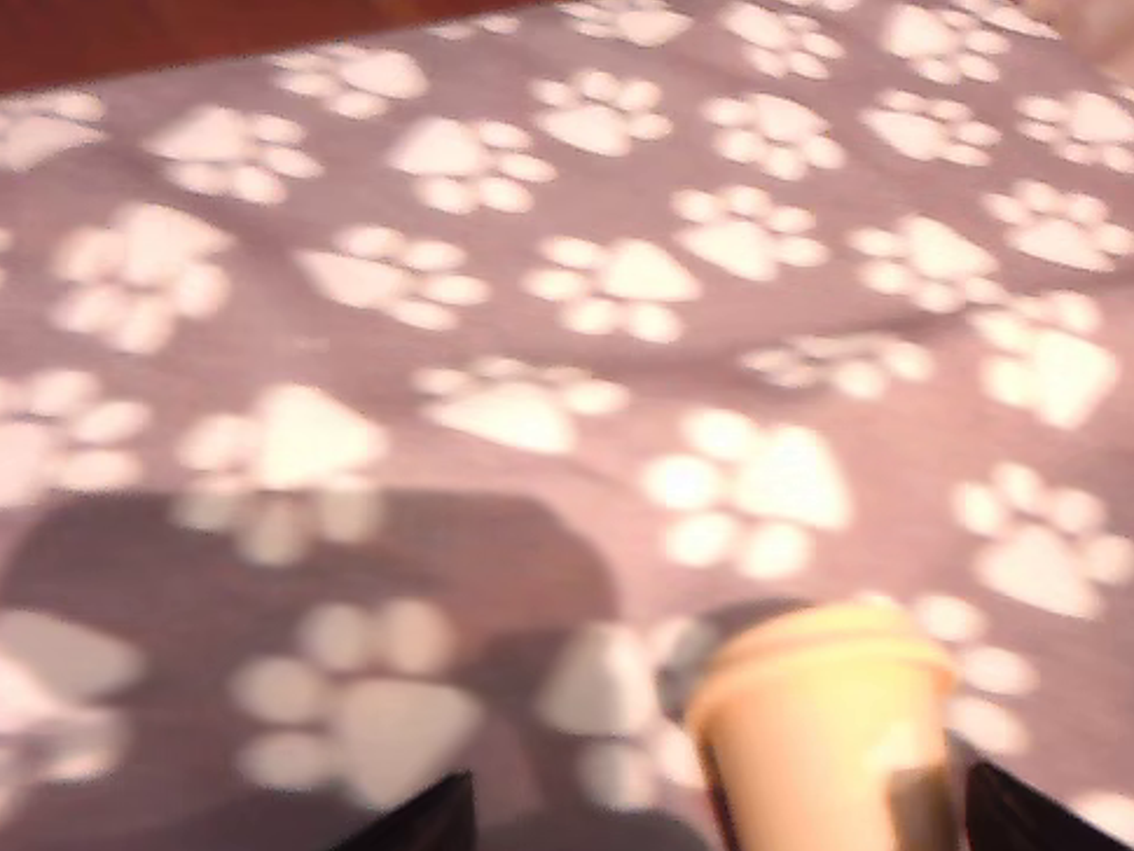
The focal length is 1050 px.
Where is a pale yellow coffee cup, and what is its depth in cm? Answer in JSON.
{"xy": [814, 711], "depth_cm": 13.0}
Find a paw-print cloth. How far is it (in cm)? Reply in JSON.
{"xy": [393, 389], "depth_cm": 18.1}
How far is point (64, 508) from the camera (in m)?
0.161
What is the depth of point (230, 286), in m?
0.192
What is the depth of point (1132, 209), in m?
0.261
